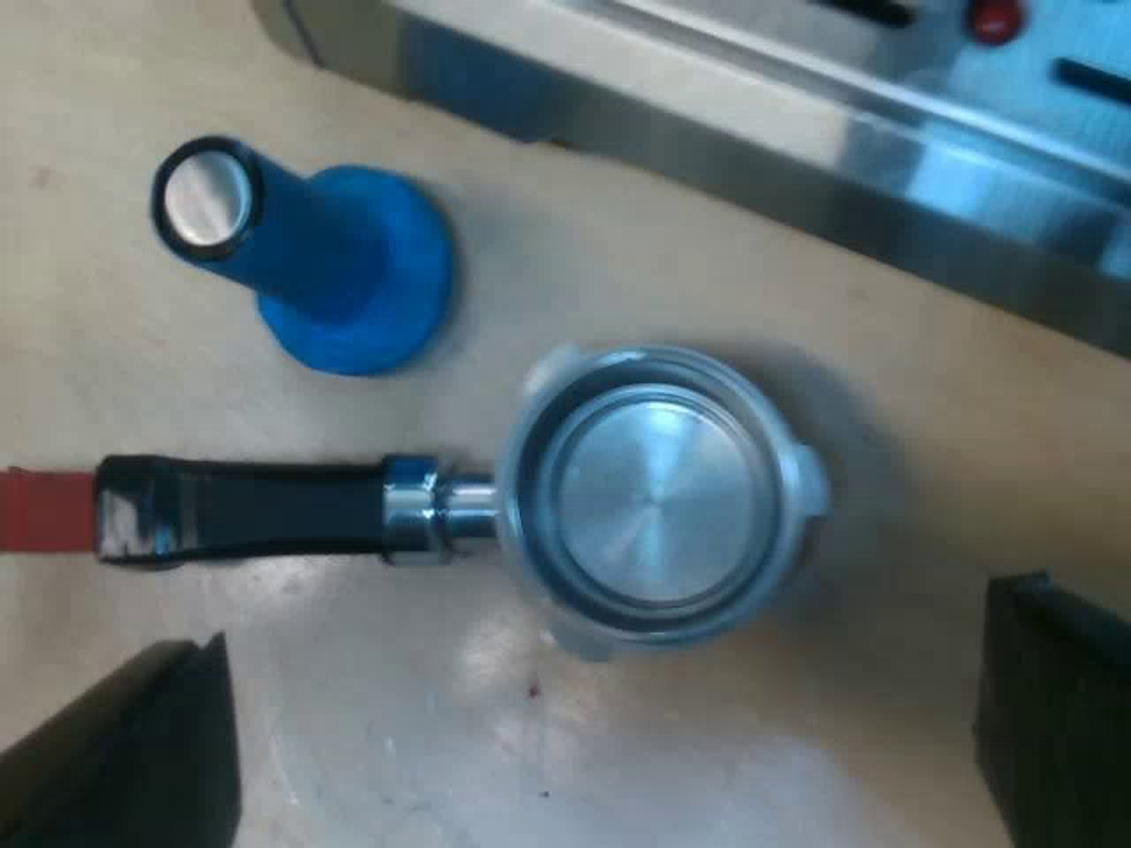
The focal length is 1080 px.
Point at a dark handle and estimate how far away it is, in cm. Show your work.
Pixel: (166, 511)
Opposite edges: (241, 463), (241, 557)
Span in pixels = 557 − 463 = 94 px
Actual span ≈ 2.1 cm
Distance from the camera = focal length × actual span / span in pixels = 1080 × 2.1 / 94 = 24.1 cm
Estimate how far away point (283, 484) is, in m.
0.241
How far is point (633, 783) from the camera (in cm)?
24.1
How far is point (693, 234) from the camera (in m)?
0.249
